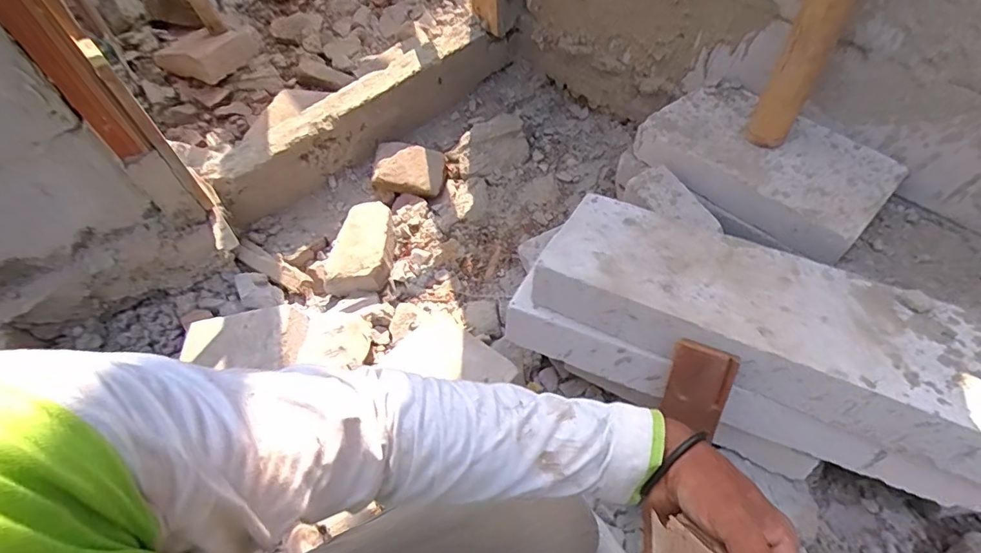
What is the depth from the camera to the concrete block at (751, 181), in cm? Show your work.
Edges: (656, 112), (873, 219)
Physical size across the line of sight ≈ 42.3 cm
Apparent size = √((873 − 656)² + (219 − 112)²) = 242 px
Focal length ≈ 510 px
Distance from the camera = focal length × physical size ÷ apparent size = 510 × 42.3 ÷ 242 = 89.1 cm
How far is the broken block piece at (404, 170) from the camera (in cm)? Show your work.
Edges: (373, 164), (445, 175)
Physical size across the line of sight ≈ 16.5 cm
Apparent size = √((445 − 373)² + (175 − 164)²) = 73 px
Distance from the camera = focal length × physical size ÷ apparent size = 510 × 16.5 ÷ 73 = 115.3 cm
